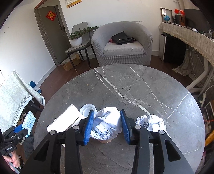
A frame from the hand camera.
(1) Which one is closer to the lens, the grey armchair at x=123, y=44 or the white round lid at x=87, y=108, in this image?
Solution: the white round lid
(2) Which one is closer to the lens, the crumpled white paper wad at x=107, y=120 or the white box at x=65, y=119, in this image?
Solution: the crumpled white paper wad
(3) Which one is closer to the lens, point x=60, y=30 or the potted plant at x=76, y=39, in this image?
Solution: the potted plant at x=76, y=39
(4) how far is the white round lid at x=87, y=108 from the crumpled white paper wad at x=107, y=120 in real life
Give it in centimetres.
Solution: 9.5 centimetres
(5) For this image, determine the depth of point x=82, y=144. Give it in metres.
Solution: 0.065 metres
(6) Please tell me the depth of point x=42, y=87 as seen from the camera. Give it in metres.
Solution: 1.410 metres
